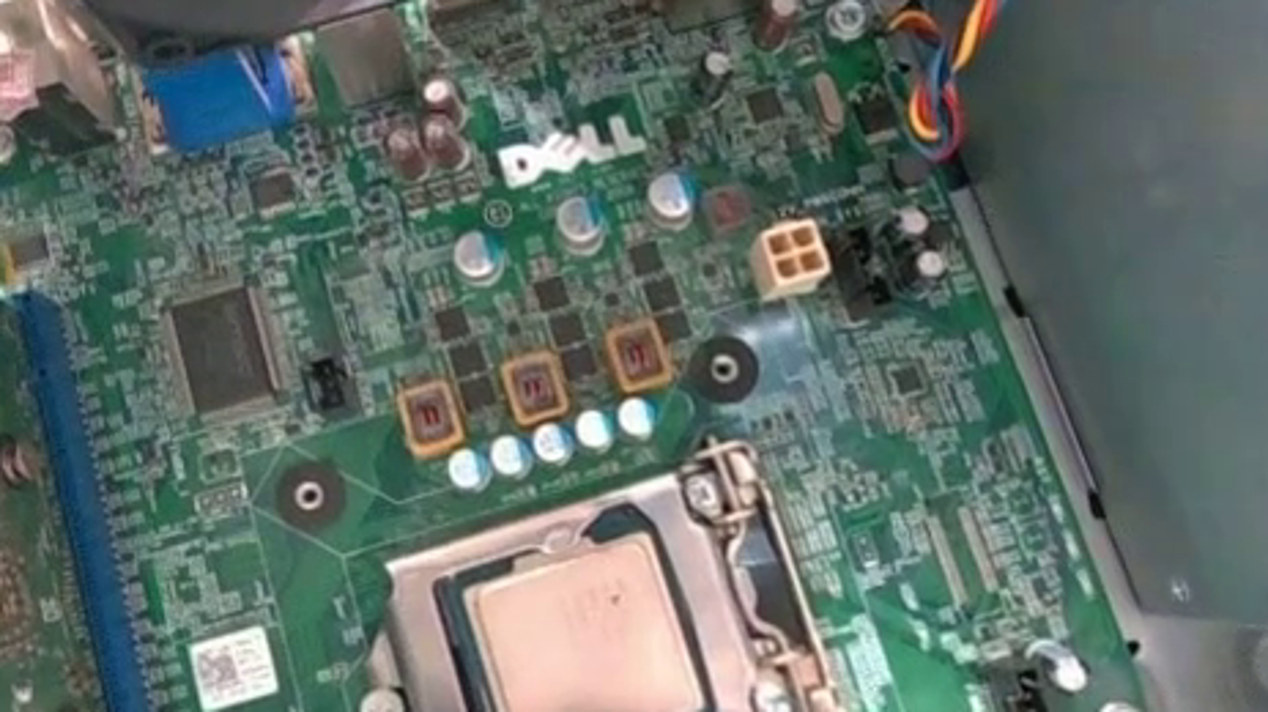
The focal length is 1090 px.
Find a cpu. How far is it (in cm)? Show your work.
Position in the image: (590, 655)
Edge pixels: (489, 676), (677, 618)
Size in the image = √((677 − 489)² + (676 − 618)²) = 197 px
Real size ≈ 3.2 cm
Distance from the camera = focal length × real size ÷ size in the image = 1090 × 3.2 ÷ 197 = 17.7 cm
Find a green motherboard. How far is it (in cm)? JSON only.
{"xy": [349, 403], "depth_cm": 18.7}
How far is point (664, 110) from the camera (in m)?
0.20
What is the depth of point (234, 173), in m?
0.20
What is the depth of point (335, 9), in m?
0.15
